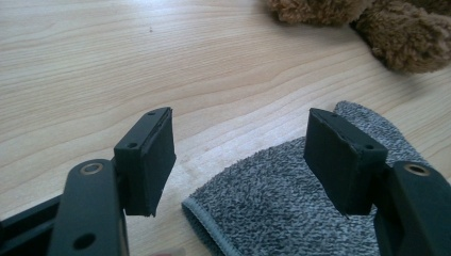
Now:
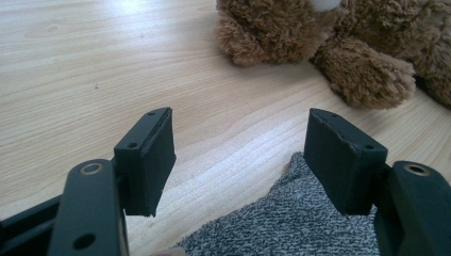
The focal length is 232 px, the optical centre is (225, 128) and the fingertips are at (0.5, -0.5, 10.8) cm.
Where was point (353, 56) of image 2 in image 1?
[401, 17]
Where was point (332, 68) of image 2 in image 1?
[375, 32]
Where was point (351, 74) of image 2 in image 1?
[397, 35]
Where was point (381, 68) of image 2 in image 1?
[433, 26]
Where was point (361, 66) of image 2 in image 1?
[409, 27]
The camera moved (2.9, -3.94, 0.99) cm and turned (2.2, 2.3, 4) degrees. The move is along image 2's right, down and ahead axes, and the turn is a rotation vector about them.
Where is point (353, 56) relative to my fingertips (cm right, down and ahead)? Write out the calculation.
Same point in image 1: (401, 17)
Lens distortion: small
Corrected for the turn = (401, 17) rotated by (-2.2, -2.3, -4) degrees = (376, 20)
Parallax in y = 20 - 56 = -36 px
Pixels from centre = 20 - 128 = -108 px
Depth = (focal length * move down - pixels from centre * move ahead) / parallax = (232 * (-3.94) - (-108) * 0.99) / (-36) = (-914.08 - (-106.92)) / (-36) = -807.16 / (-36) = 22.4 cm
Right of the camera = (x - centre x) * depth / focal length = (353 - 225) * 22.4 / 232 = 12.4 cm
Down from the camera = (y - centre y) * depth / focal length = (56 - 128) * 22.4 / 232 = -7.0 cm
From the fingertips = (right, down, depth) - fingertips = (12.4, -7.0, 22.4) - (0.5, -0.5, 10.8) = (11.9, -6.5, 11.6) cm
Between the fingers? no
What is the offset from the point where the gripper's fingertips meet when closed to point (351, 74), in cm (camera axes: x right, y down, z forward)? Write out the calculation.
Same point in image 1: (397, 35)
Lens distortion: small
Corrected for the turn = (397, 35) rotated by (-2.2, -2.3, -4) degrees = (374, 37)
Parallax in y = 37 - 74 = -37 px
Pixels from centre = 37 - 128 = -91 px
Depth = (focal length * move down - pixels from centre * move ahead) / parallax = (232 * (-3.94) - (-91) * 0.99) / (-37) = (-914.08 - (-90.09)) / (-37) = -823.99 / (-37) = 22.3 cm
Right of the camera = (x - centre x) * depth / focal length = (351 - 225) * 22.3 / 232 = 12.1 cm
Down from the camera = (y - centre y) * depth / focal length = (74 - 128) * 22.3 / 232 = -5.2 cm
From the fingertips = (right, down, depth) - fingertips = (12.1, -5.2, 22.3) - (0.5, -0.5, 10.8) = (11.6, -4.7, 11.5) cm
Between the fingers? no
